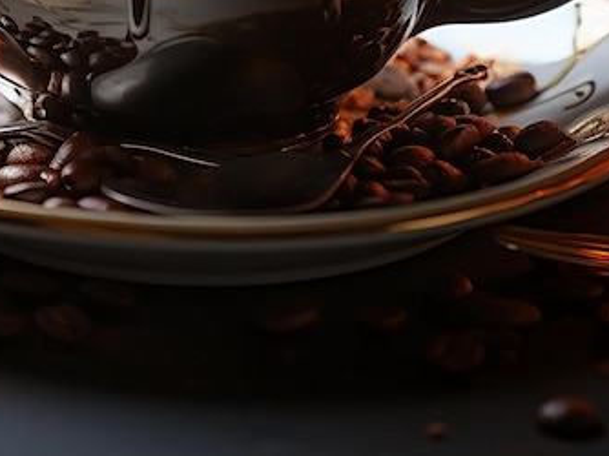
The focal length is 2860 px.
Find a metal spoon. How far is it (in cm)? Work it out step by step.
Location: (267, 172)
Edges: (117, 201), (482, 73)
Apparent span = √((482 − 117)² + (201 − 73)²) = 387 px
Actual span ≈ 6.3 cm
Distance = focal length × actual span / apparent span = 2860 × 6.3 / 387 = 46.6 cm
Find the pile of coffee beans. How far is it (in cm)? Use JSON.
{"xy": [95, 159], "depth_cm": 47.4}
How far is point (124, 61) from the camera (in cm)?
47.8
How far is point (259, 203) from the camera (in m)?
0.463
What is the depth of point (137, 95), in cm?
48.1
